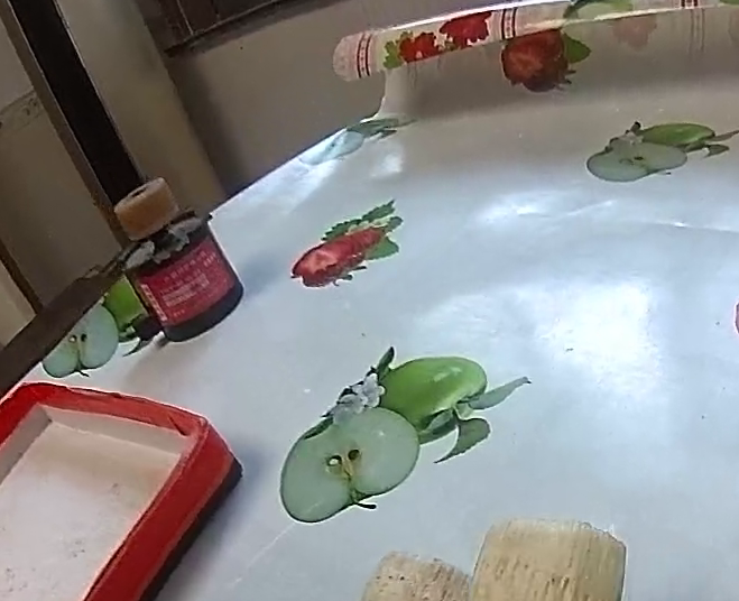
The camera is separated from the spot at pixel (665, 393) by 22 cm.
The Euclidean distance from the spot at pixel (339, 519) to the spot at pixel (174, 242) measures 22 cm.
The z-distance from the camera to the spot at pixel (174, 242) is 39 cm.
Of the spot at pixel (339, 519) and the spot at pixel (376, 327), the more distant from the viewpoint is the spot at pixel (376, 327).
